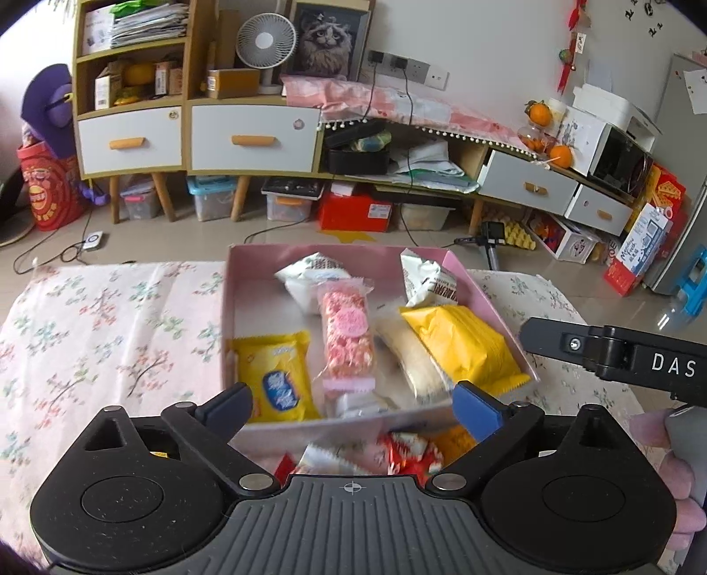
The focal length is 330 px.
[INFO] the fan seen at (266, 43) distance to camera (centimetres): 70.5
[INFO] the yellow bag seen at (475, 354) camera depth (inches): 9.0
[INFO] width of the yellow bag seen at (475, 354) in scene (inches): 2.0
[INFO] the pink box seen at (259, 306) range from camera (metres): 0.312
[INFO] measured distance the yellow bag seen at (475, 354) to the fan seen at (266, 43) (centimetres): 98.8
